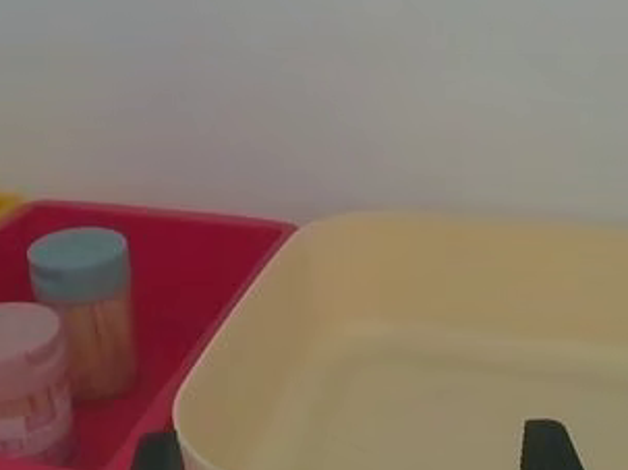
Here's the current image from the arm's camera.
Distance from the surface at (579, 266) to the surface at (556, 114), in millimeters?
90 millimeters
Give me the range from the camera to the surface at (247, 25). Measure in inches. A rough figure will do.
20 inches
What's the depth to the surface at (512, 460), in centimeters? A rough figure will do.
39 centimeters
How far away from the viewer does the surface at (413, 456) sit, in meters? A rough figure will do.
0.39 meters
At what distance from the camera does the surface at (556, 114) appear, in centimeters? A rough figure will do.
48 centimeters
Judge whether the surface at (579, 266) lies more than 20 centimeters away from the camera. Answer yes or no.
Yes
